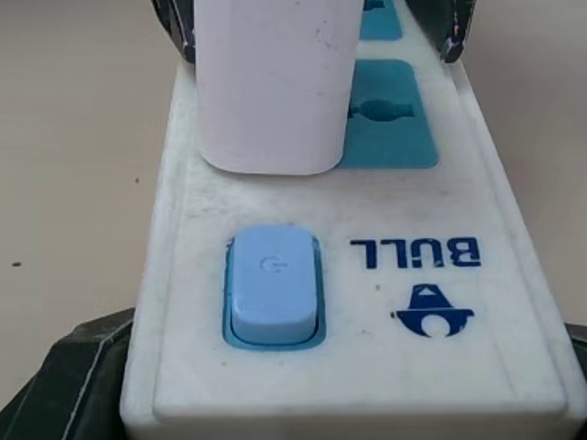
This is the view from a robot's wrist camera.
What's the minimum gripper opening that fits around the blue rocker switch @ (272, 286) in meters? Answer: 0.012
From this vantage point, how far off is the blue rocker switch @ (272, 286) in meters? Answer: 0.078
